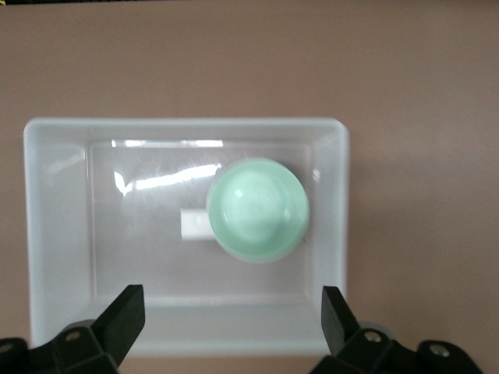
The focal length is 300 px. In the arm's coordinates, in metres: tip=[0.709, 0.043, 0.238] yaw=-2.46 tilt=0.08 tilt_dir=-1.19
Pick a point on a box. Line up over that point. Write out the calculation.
Box: pixel (47, 234)
Going straight down, the gripper lands at: (240, 235)
Gap right in the picture ≈ -0.206 m
Gap up in the picture ≈ 0.018 m
Picture right, in the arm's axes = (cos(yaw), sin(yaw)) = (cos(-2.46), sin(-2.46)) = (-0.777, -0.630)
Picture up, in the arm's axes = (-sin(yaw), cos(yaw)) = (0.630, -0.777)
Move = gap right × picture right + gap up × picture up = -0.206 × (-0.777, -0.630) + 0.018 × (0.630, -0.777) = (0.171, 0.116) m
Target = tip + move = (0.709, 0.043) + (0.171, 0.116) = (0.880, 0.159) m
Length of the move = √(0.171² + 0.116²) = 0.207 m
Lined up to begin with (within 0.02 m)? 0.207 ≥ 0.02, so no
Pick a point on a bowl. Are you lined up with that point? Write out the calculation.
Bowl: pixel (258, 209)
Going straight down, the gripper lands at: (240, 235)
Gap right in the picture ≈ 0.025 m
Gap up in the picture ≈ 0.036 m
Picture right, in the arm's axes = (cos(yaw), sin(yaw)) = (cos(-2.46), sin(-2.46)) = (-0.777, -0.630)
Picture up, in the arm's axes = (-sin(yaw), cos(yaw)) = (0.630, -0.777)
Move = gap right × picture right + gap up × picture up = 0.025 × (-0.777, -0.630) + 0.036 × (0.630, -0.777) = (0.003, -0.044) m
Target = tip + move = (0.709, 0.043) + (0.003, -0.044) = (0.712, -0.001) m
Length of the move = √(0.003² + (-0.044)²) = 0.044 m
Lined up (within 0.02 m)? 0.044 ≥ 0.02, so no
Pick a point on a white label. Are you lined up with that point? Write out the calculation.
White label: pixel (193, 225)
Going straight down, the gripper lands at: (240, 235)
Gap right in the picture ≈ -0.061 m
Gap up in the picture ≈ 0.016 m
Picture right, in the arm's axes = (cos(yaw), sin(yaw)) = (cos(-2.46), sin(-2.46)) = (-0.777, -0.630)
Picture up, in the arm's axes = (-sin(yaw), cos(yaw)) = (0.630, -0.777)
Move = gap right × picture right + gap up × picture up = -0.061 × (-0.777, -0.630) + 0.016 × (0.630, -0.777) = (0.057, 0.026) m
Target = tip + move = (0.709, 0.043) + (0.057, 0.026) = (0.766, 0.069) m
Length of the move = √(0.057² + 0.026²) = 0.063 m
Lined up (within 0.02 m)? 0.063 ≥ 0.02, so no
